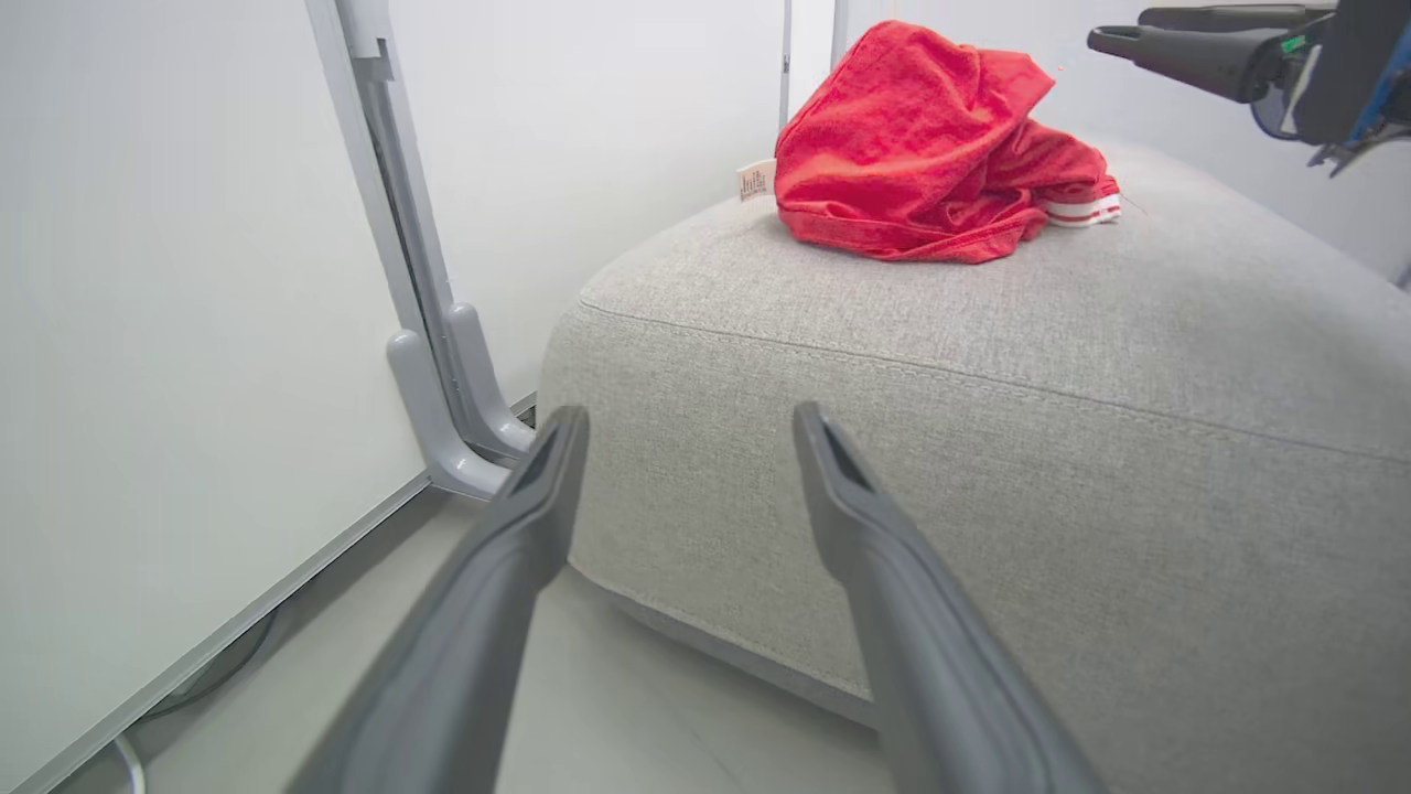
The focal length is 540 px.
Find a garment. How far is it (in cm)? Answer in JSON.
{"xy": [923, 178], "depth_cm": 30.2}
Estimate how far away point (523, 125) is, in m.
0.648
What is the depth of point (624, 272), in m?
0.385
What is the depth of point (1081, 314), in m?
0.262
